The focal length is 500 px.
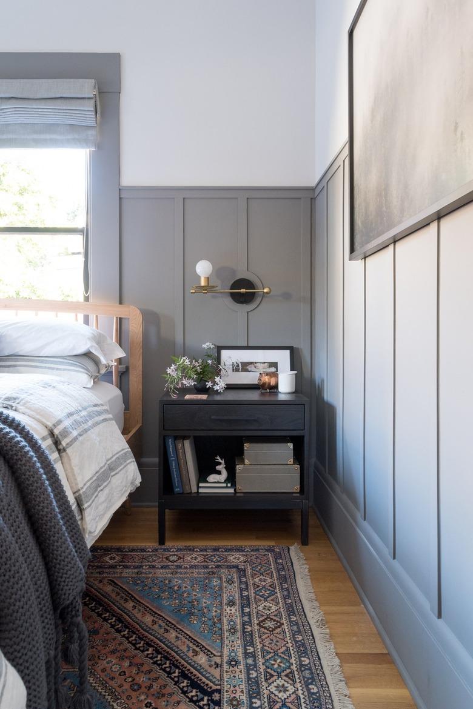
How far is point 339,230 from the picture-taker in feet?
7.00

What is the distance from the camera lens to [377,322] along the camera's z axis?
5.30ft

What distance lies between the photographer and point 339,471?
2121 mm

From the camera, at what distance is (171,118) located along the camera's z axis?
105 inches

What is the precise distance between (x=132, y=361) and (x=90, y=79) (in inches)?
59.5

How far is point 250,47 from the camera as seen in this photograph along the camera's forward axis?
266 centimetres

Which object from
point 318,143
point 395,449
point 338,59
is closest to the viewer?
point 395,449

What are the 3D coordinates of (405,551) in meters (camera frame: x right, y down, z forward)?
(0.46, 0.53, 1.34)

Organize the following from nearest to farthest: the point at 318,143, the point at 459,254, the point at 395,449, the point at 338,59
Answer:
the point at 459,254 → the point at 395,449 → the point at 338,59 → the point at 318,143

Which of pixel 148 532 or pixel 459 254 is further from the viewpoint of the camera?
pixel 148 532

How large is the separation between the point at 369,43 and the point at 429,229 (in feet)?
2.57

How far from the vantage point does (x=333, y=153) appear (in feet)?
7.32

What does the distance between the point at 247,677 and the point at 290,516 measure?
1232mm

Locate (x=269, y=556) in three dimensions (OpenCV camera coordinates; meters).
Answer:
(0.13, 0.81, 2.00)

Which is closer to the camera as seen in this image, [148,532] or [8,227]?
[148,532]

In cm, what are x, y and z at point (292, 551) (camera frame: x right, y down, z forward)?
(23, 82, 206)

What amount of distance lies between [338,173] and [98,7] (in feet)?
5.48

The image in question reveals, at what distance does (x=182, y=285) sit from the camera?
268 centimetres

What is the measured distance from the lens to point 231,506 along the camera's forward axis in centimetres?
219

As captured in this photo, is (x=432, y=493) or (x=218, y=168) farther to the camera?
(x=218, y=168)

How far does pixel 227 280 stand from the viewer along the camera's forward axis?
2680 mm

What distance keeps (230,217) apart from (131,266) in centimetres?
60

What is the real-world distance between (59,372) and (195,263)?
0.97m
